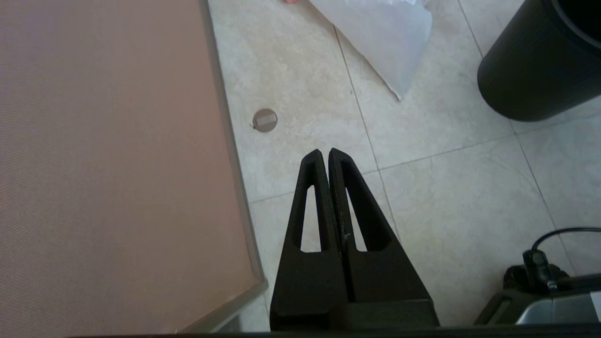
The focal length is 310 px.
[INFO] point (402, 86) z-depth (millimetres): 680
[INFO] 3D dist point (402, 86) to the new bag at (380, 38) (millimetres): 115
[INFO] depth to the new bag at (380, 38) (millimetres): 639
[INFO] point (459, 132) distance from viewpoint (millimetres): 669
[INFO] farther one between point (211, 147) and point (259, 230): point (259, 230)
